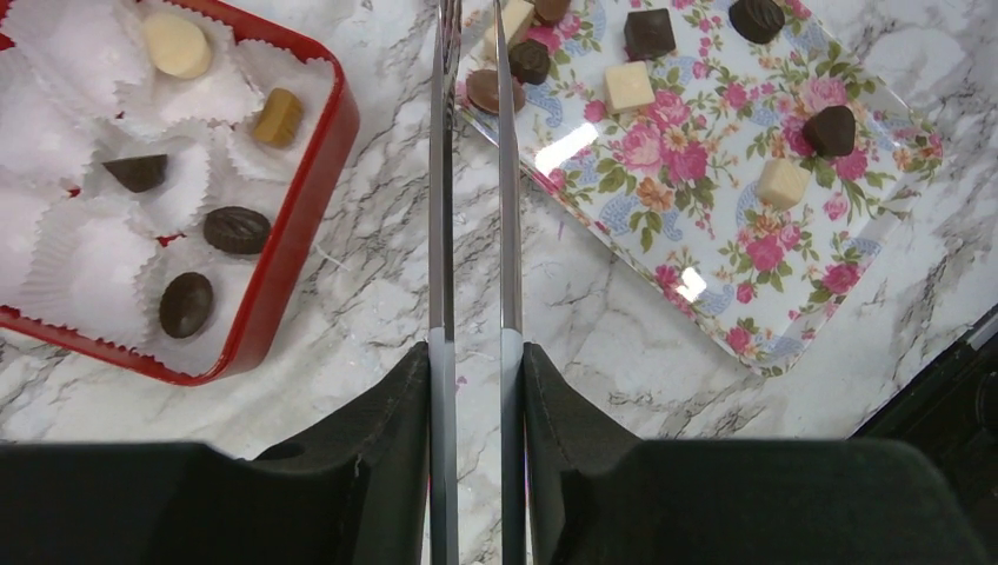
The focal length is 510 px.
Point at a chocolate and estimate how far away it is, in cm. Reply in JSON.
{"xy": [237, 226], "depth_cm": 28.0}
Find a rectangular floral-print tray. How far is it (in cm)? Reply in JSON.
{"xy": [650, 171], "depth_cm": 33.0}
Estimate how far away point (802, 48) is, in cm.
34.9
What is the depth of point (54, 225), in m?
0.27
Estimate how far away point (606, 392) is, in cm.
32.3
